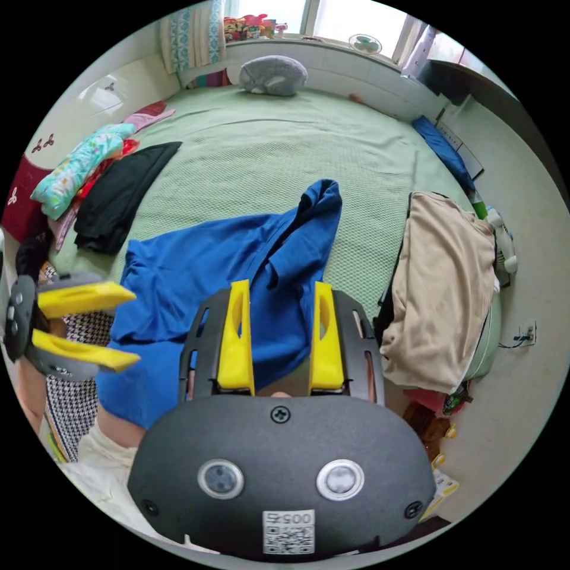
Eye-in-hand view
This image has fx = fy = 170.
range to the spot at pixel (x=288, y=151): 35 centimeters
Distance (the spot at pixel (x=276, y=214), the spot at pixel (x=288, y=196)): 5 centimeters
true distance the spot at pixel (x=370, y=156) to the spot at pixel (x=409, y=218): 31 centimeters
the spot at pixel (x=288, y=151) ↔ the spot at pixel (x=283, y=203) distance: 20 centimeters
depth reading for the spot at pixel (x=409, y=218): 23 centimeters
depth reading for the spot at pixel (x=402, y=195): 33 centimeters
